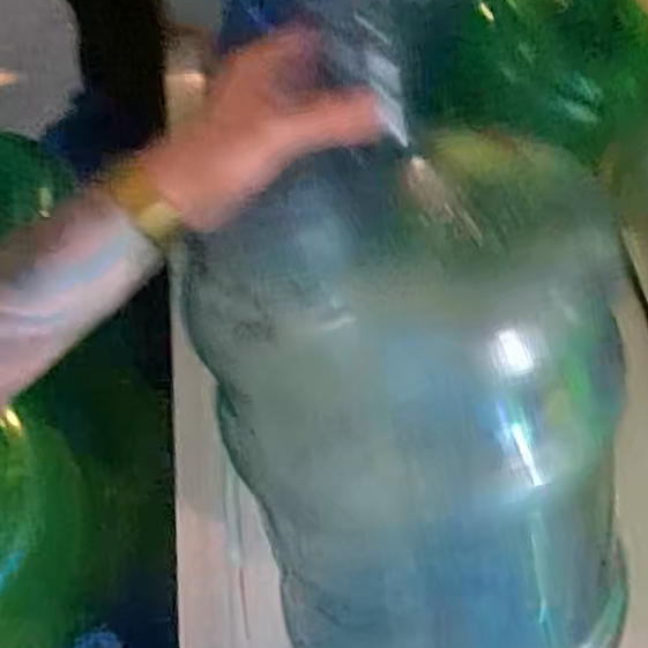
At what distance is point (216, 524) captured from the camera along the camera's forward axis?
29.31 inches

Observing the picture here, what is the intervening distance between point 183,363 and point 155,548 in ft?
1.110

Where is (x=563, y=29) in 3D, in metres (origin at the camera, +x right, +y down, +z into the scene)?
(0.280, -0.349, 0.926)

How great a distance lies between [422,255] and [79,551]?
22.49 inches

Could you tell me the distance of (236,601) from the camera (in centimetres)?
75.2

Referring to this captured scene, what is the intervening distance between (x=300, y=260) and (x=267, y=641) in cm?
36.6

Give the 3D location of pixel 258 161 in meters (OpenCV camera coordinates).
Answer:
(-0.035, -0.088, 0.430)

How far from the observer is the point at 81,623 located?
91.4cm

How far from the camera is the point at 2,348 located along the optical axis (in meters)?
0.420

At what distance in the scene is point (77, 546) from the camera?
91.6 centimetres

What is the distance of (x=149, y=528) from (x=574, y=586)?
1.773 ft

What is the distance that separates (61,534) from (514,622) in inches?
22.09

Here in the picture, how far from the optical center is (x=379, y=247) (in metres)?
0.569

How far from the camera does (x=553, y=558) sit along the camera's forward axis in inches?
19.92

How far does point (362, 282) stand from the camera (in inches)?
23.44

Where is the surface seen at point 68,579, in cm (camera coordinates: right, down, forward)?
(-27.8, 27.4, 91.6)

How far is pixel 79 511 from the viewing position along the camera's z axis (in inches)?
36.03
